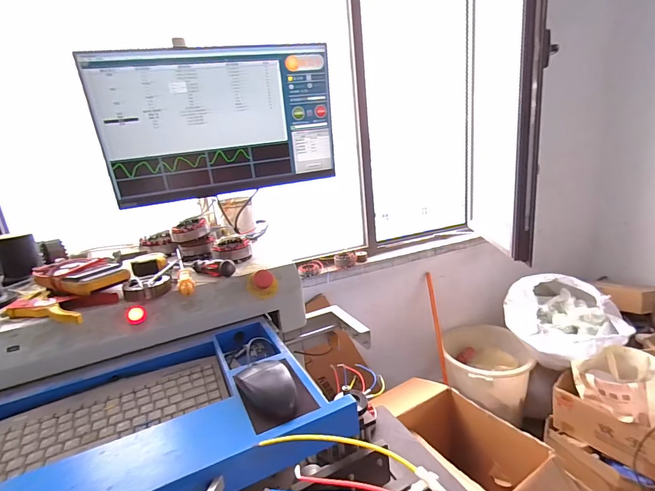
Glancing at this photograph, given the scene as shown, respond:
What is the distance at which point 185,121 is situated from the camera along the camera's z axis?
2.406 feet

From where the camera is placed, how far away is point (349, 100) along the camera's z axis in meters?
1.53

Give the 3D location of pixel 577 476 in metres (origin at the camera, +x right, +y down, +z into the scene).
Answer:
(0.894, 0.825, 1.293)

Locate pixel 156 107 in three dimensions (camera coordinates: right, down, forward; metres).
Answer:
(-0.335, -0.271, 0.709)

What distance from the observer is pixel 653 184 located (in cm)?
175.7

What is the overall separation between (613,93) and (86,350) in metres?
2.43

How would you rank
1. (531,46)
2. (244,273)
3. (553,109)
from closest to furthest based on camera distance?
(244,273), (531,46), (553,109)

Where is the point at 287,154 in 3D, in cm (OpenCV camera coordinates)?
(-9.3, -20.8, 83.2)

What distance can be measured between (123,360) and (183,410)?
0.554 feet

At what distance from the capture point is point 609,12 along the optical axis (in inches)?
69.63

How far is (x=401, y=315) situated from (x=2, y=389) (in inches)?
58.58

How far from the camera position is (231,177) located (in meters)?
0.80

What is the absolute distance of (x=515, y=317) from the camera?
5.273 ft

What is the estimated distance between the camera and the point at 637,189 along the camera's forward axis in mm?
1827

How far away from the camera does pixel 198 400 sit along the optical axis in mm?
508

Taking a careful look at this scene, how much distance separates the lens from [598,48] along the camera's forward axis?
1.85m

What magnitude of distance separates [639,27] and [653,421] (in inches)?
67.88

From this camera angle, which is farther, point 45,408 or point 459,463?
point 459,463

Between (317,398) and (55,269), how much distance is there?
55.7cm

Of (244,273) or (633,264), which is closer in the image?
(244,273)

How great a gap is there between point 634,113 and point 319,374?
1986 mm

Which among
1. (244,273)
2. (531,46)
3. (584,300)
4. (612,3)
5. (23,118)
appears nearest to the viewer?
(244,273)

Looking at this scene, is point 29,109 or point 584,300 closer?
point 29,109
